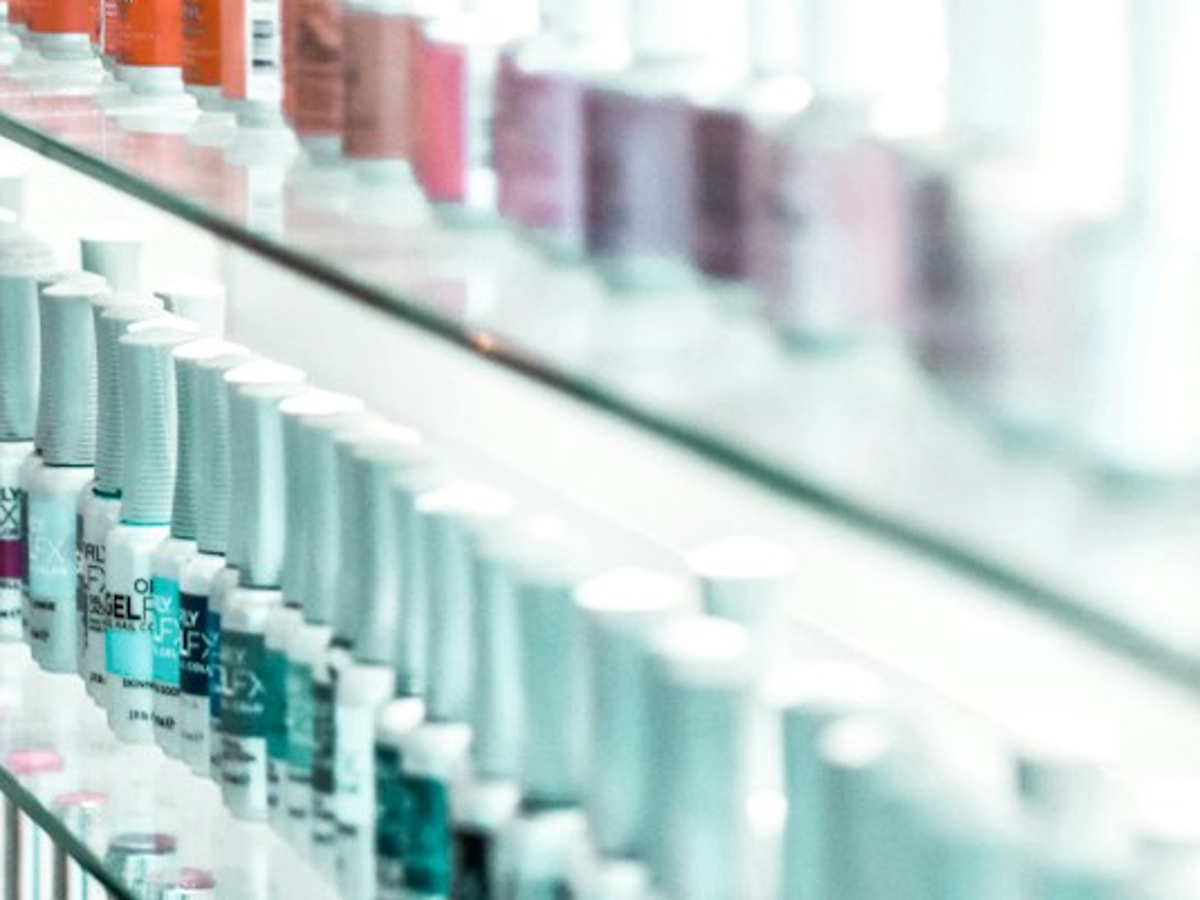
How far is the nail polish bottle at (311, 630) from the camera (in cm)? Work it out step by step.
Edge pixels: (323, 391), (279, 819)
Actual size: about 10.0 cm
Apparent size = sqrt((323 - 279)^2 + (819 - 391)^2) = 430 px
Focal length: about 7910 px
Depth = focal length * actual size / apparent size = 7910 * 10.0 / 430 = 184.0 cm
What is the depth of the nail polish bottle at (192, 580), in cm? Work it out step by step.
Edge pixels: (211, 341), (170, 753)
Actual size: about 10.0 cm
Apparent size = sqrt((211 - 170)^2 + (753 - 341)^2) = 414 px
Depth = focal length * actual size / apparent size = 7910 * 10.0 / 414 = 191.1 cm
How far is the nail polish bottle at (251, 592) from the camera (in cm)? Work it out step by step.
Edge pixels: (266, 363), (240, 818)
Actual size: about 10.7 cm
Apparent size = sqrt((266 - 240)^2 + (818 - 363)^2) = 456 px
Depth = focal length * actual size / apparent size = 7910 * 10.7 / 456 = 185.6 cm
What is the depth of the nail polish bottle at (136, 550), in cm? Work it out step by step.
Edge pixels: (157, 316), (117, 739)
Actual size: about 10.4 cm
Apparent size = sqrt((157 - 117)^2 + (739 - 316)^2) = 425 px
Depth = focal length * actual size / apparent size = 7910 * 10.4 / 425 = 193.6 cm
